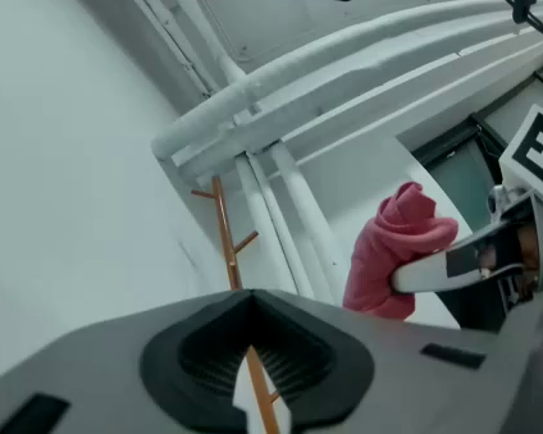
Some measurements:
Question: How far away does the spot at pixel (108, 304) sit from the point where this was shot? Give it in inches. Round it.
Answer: 11

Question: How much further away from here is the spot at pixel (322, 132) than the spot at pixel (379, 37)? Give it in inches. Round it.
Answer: 15

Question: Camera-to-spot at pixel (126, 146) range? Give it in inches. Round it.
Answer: 18

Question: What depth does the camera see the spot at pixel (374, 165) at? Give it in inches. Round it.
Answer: 33

